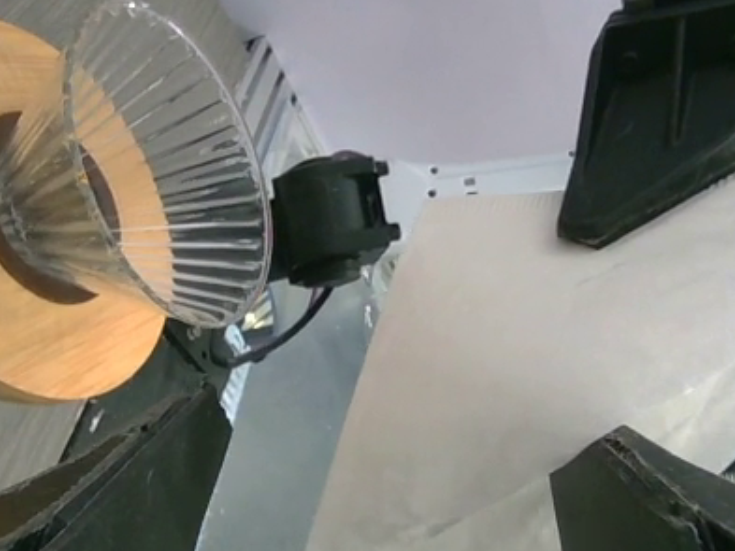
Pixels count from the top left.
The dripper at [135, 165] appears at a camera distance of 10.6 in.
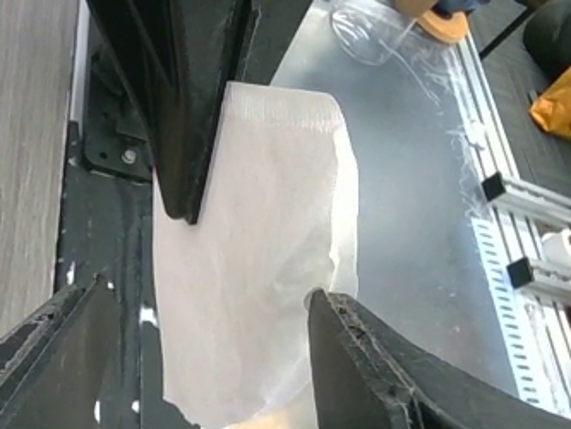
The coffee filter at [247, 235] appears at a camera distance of 6.9 in.
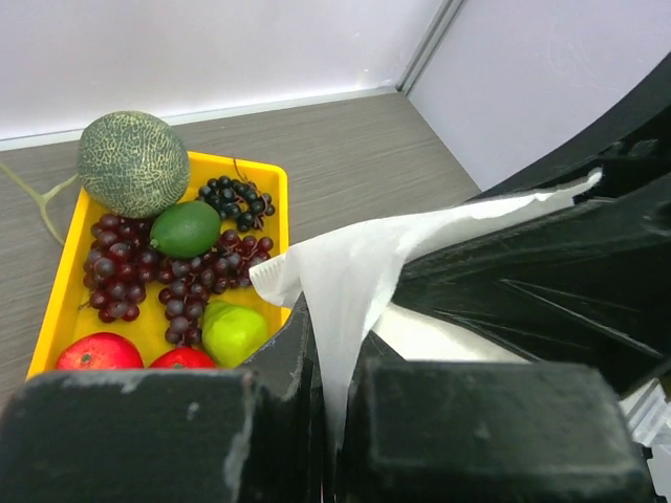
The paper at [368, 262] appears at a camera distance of 4.7 in.
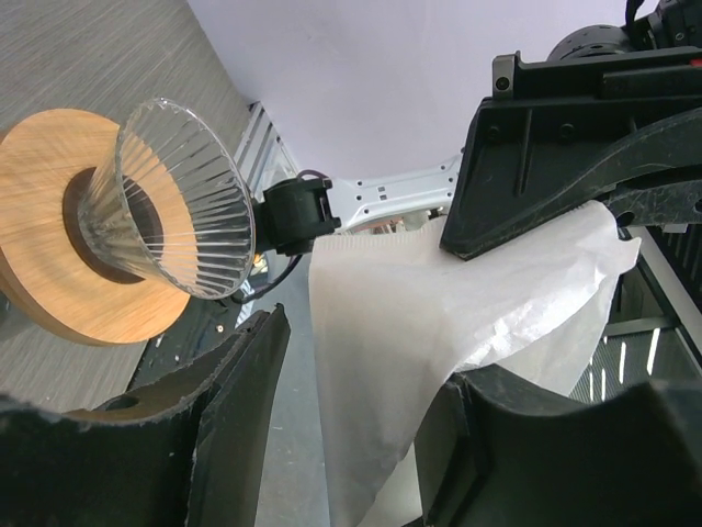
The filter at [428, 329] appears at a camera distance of 4.2 in.
